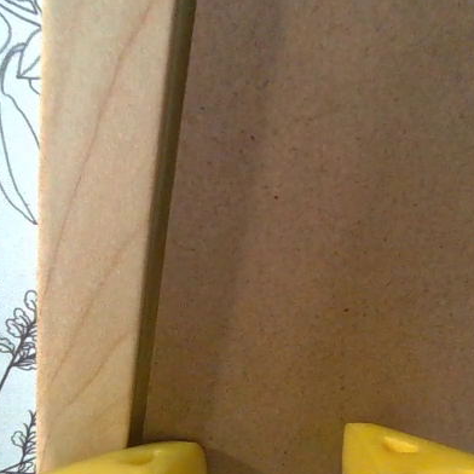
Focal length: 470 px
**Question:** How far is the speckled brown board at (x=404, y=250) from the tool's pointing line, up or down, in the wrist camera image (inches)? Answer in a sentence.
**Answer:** Go 1.6 inches up.

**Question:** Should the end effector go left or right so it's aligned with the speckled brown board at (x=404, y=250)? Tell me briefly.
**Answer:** The speckled brown board at (x=404, y=250)? right.

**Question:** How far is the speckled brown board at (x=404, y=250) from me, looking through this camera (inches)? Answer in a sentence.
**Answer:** The depth is 3.1 inches.

